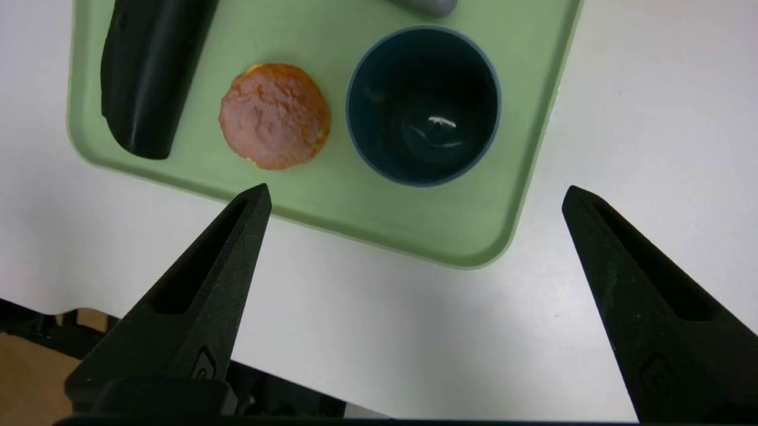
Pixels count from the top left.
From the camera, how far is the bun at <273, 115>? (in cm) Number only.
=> 23.8
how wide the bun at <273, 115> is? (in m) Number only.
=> 0.073
